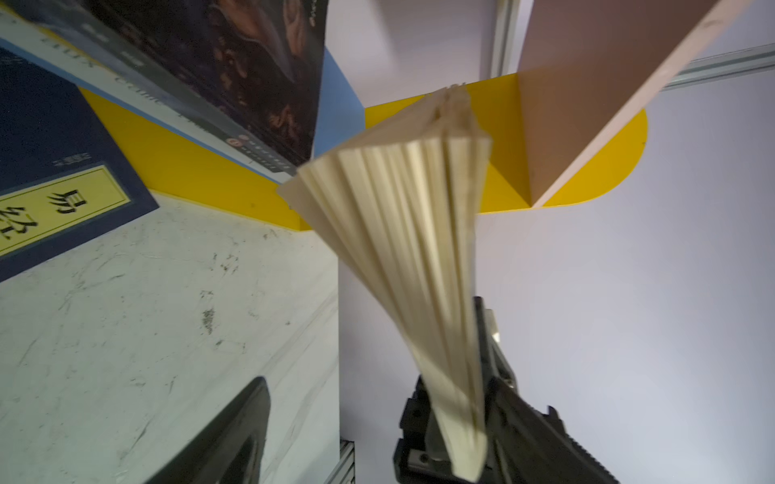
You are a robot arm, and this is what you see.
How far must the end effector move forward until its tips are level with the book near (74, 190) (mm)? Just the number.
136
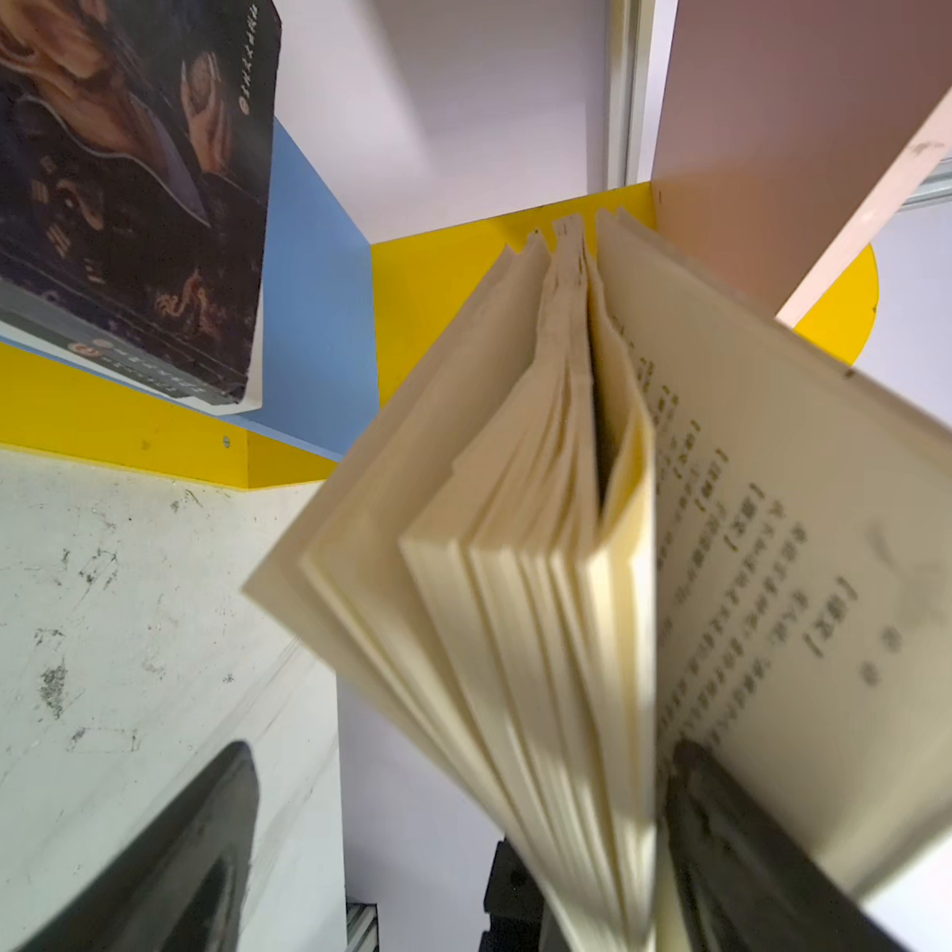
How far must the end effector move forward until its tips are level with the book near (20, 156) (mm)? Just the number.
65
